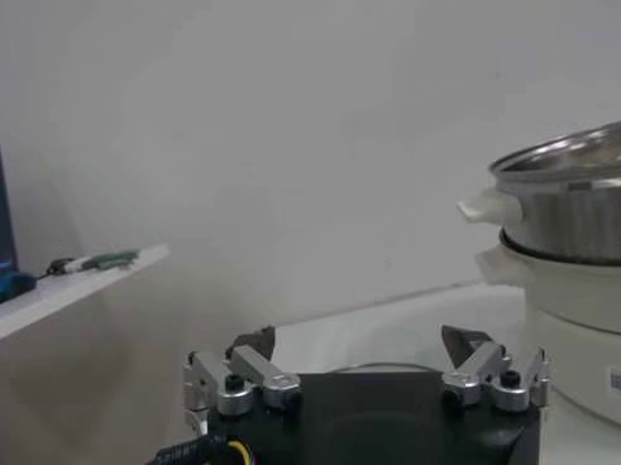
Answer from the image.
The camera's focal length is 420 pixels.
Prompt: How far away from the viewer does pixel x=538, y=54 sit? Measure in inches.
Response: 24.2 inches.

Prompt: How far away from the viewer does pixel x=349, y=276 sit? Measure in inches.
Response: 29.7 inches.

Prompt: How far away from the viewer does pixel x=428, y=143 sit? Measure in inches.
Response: 26.6 inches.

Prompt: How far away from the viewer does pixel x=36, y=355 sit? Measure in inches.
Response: 36.3 inches.

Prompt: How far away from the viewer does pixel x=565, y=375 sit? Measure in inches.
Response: 13.3 inches.

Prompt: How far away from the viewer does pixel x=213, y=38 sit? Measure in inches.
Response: 27.9 inches.

